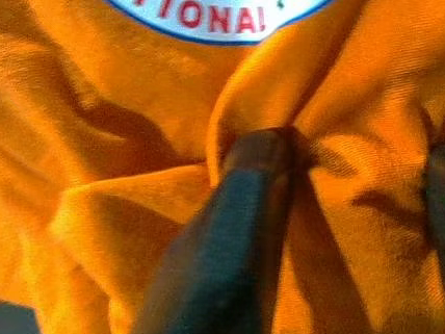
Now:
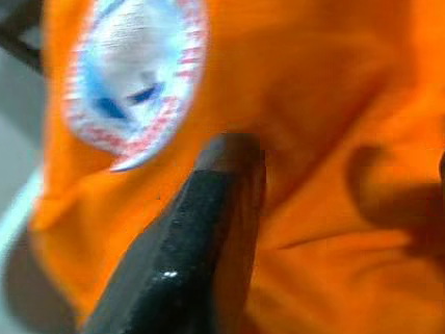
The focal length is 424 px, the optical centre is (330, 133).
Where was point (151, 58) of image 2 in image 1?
out of view
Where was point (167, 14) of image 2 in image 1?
out of view
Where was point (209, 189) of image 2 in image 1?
on the gripper
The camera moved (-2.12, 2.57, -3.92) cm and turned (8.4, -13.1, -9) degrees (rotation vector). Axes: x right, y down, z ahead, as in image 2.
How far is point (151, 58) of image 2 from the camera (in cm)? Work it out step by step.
In image 1: out of view, so can't triangulate
Estimated depth ≈ 12.6 cm
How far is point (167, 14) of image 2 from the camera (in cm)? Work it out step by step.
In image 1: out of view, so can't triangulate
Estimated depth ≈ 12.1 cm
